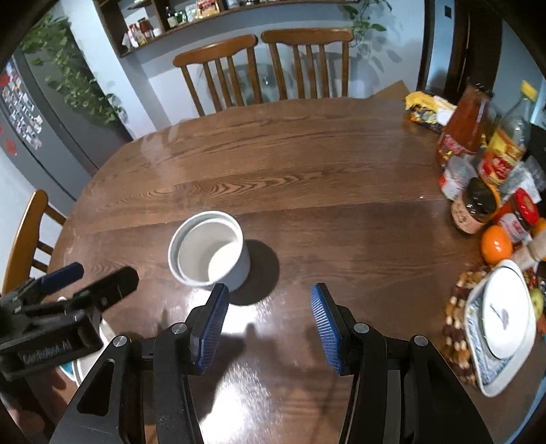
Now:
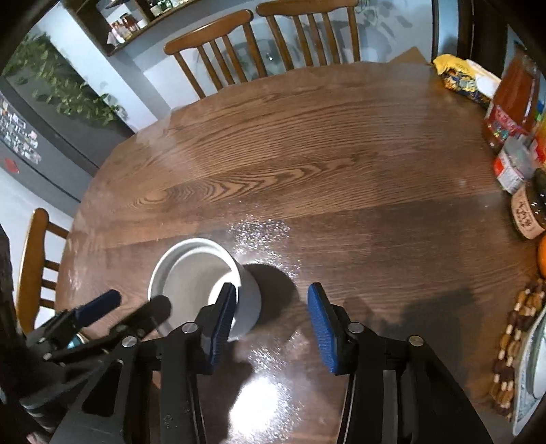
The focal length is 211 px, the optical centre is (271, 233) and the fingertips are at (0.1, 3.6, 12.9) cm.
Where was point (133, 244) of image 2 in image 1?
[144, 225]
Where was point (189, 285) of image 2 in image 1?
[197, 255]
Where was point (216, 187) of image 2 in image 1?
[219, 186]
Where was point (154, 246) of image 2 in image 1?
[163, 227]
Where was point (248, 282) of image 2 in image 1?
[243, 253]
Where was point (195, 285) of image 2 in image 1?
[201, 254]
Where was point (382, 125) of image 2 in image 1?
[352, 150]
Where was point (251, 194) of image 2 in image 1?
[246, 193]
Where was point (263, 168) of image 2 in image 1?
[256, 175]
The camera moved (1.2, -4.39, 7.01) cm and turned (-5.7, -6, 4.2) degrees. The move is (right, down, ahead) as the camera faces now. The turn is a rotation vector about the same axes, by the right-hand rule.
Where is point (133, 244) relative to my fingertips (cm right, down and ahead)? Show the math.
Same point in image 1: (144, 225)
Lens distortion: noticeable, but triangulation still works here
Without the rotation = (144, 225) rotated by (5.7, 6, -4.2) degrees = (171, 213)
Disparity in x = 171 - 133 = 38 px
Pixels from centre = 171 - 271 = -100 px
Depth = (focal length · move right - pixels from centre · move ahead) / disparity = (211 · 1.2 - (-100) · 7.01) / 38 = (253.2 - (-701)) / 38 = 954.2 / 38 = 25.1 cm
Right of the camera ≈ -19.3 cm
Down from the camera ≈ 1.5 cm
Offset = (right, down, depth) - fingertips = (-19.3, 1.5, 25.1) - (0.1, 3.6, 12.9) = (-19.4, -2.1, 12.2) cm
Between the fingers? no
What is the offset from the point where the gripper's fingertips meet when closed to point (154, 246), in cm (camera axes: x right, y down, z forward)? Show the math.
Same point in image 1: (163, 227)
Lens distortion: noticeable, but triangulation still works here
Without the rotation = (163, 227) rotated by (5.7, 6, -4.2) degrees = (188, 213)
Disparity in x = 188 - 154 = 34 px
Pixels from centre = 188 - 271 = -83 px
Depth = (focal length · move right - pixels from centre · move ahead) / disparity = (211 · 1.2 - (-83) · 7.01) / 34 = (253.2 - (-581.83)) / 34 = 835.03 / 34 = 24.6 cm
Right of the camera ≈ -15.3 cm
Down from the camera ≈ 1.7 cm
Offset = (right, down, depth) - fingertips = (-15.3, 1.7, 24.6) - (0.1, 3.6, 12.9) = (-15.4, -1.9, 11.7) cm
Between the fingers? no
